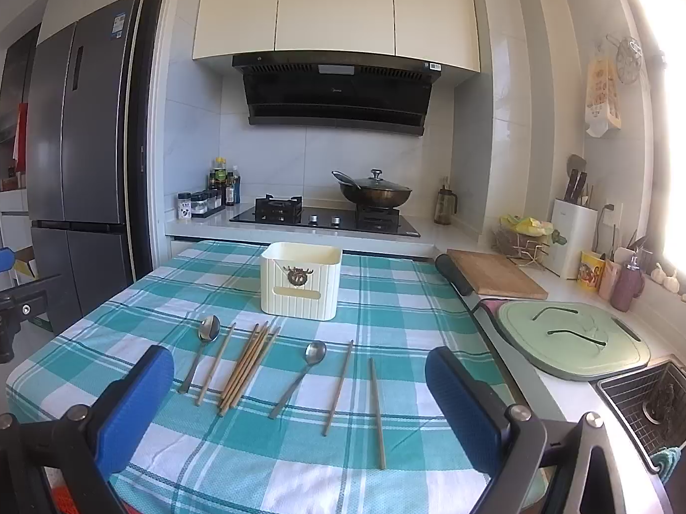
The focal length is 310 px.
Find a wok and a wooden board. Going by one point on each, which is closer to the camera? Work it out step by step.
Wok: pixel (368, 191), depth ≈ 116.3 cm
Wooden board: pixel (492, 274), depth ≈ 68.0 cm
Comparison: 68.0 < 116.3
Answer: wooden board
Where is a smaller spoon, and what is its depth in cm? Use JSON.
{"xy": [210, 326], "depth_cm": 54.4}
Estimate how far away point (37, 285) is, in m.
0.119
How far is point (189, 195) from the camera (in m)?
1.174
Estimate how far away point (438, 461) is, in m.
0.283
